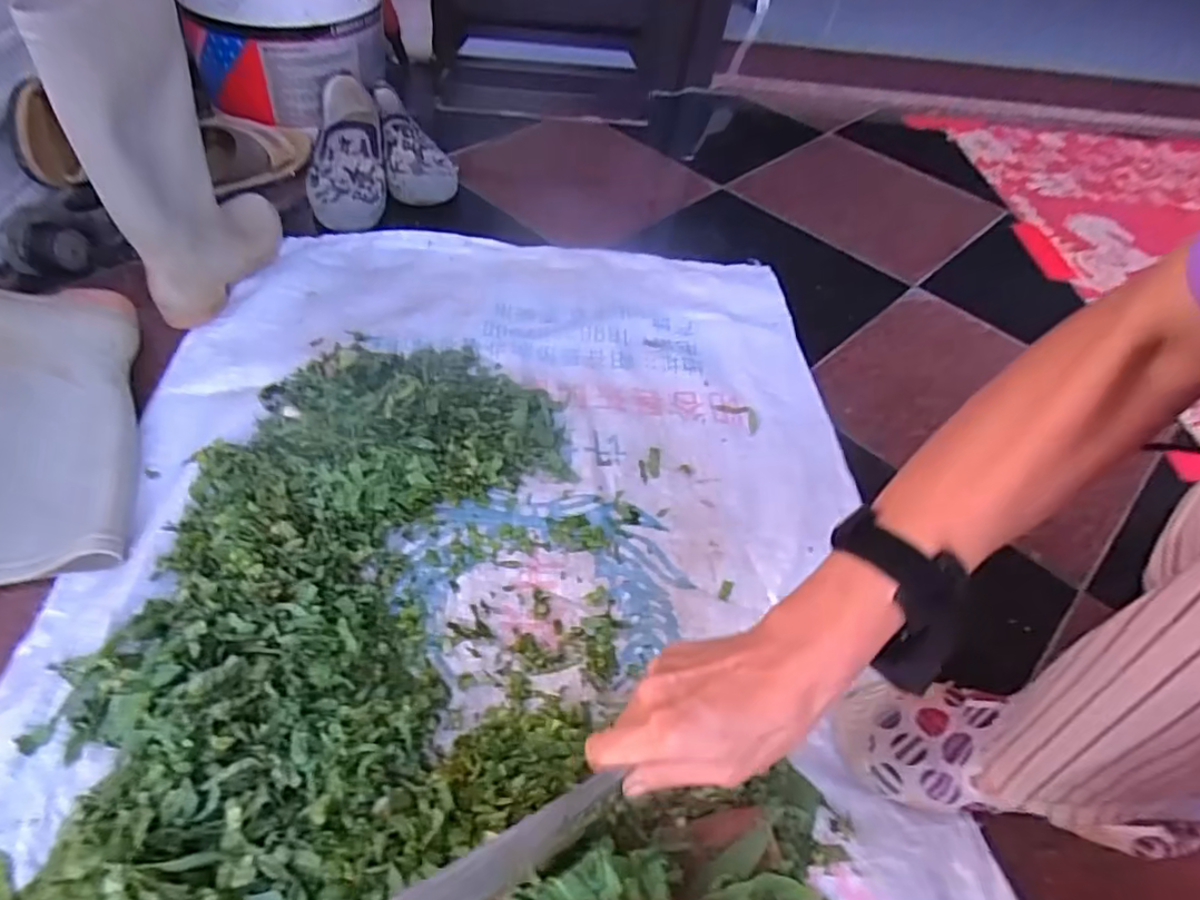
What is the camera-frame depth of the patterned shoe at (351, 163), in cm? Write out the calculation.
Edge pixels: (346, 73), (345, 233)
True size across the line of sight ≈ 21.1 cm
Size in the image = √((346 − 345)² + (233 − 73)²) = 160 px
Focal length ≈ 650 px
Depth = focal length × true size / size in the image = 650 × 21.1 / 160 = 85.7 cm
